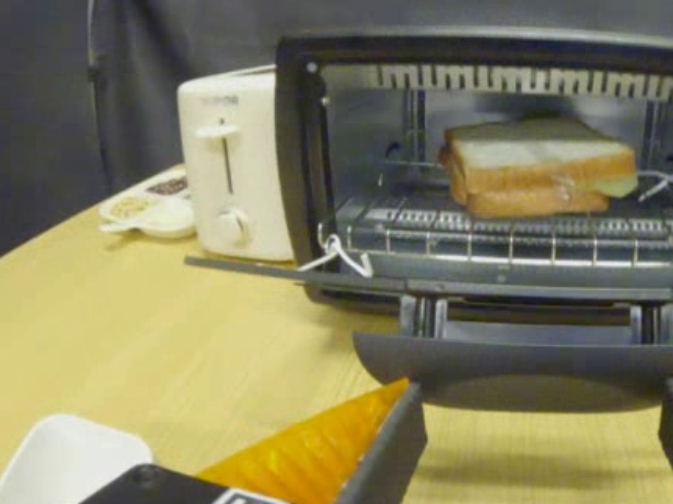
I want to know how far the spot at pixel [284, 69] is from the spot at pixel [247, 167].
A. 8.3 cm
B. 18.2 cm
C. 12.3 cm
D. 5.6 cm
C
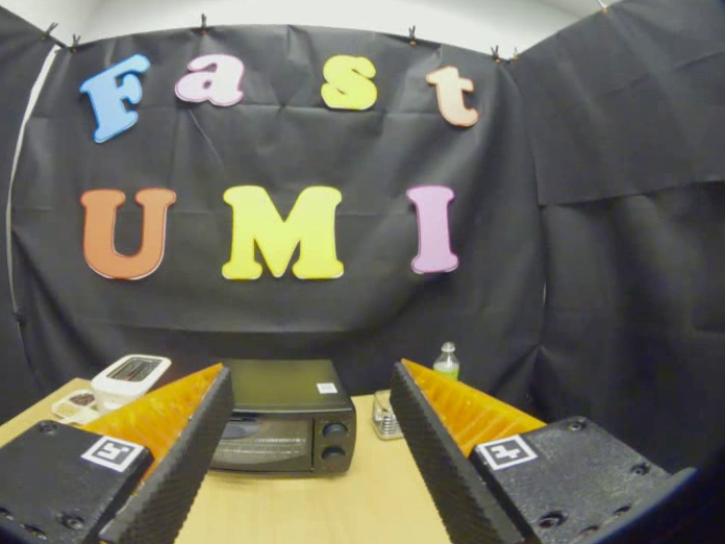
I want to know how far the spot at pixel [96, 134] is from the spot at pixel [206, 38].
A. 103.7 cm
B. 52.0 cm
B
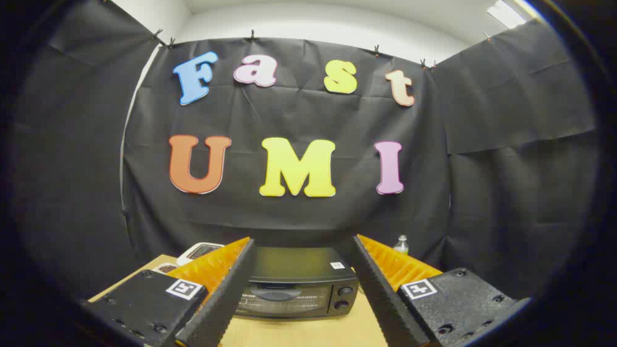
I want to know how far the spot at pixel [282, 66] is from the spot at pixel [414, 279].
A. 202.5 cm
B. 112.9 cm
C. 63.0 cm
B
